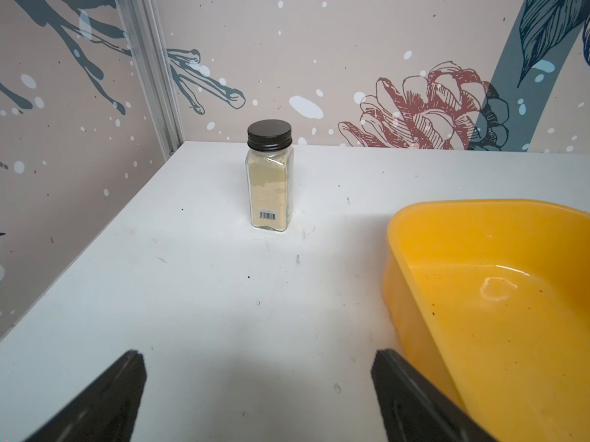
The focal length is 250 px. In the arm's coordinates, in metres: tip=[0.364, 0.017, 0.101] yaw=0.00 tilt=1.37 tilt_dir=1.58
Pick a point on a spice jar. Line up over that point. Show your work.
Spice jar: at (270, 182)
Spot straight below the gripper: (268, 432)
Offset right in the image ≈ 0.008 m
Offset up in the image ≈ 0.166 m
Image right, in the arm's axes = (cos(yaw), sin(yaw)) = (cos(0.00), sin(0.00)) = (1.000, 0.000)
Image up, in the arm's axes = (-sin(yaw), cos(yaw)) = (0.000, 1.000)
Move = offset right × image right + offset up × image up = 0.008 × (1.000, 0.000) + 0.166 × (0.000, 1.000) = (0.008, 0.166) m
Goal = tip + move = (0.364, 0.017) + (0.008, 0.166) = (0.372, 0.183) m
Length of the move = √(0.008² + 0.166²) = 0.166 m
Lined up to begin with (within 0.02 m)? 0.166 ≥ 0.02, so no
